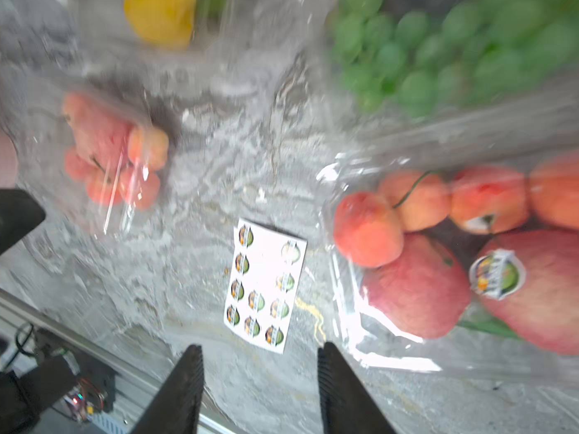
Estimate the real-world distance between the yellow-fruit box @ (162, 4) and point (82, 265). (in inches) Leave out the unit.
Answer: 14.4
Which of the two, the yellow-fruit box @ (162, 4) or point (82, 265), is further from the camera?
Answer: point (82, 265)
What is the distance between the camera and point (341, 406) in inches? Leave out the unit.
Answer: 3.0
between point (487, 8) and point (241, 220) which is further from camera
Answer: point (241, 220)
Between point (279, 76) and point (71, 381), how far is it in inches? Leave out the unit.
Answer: 20.1
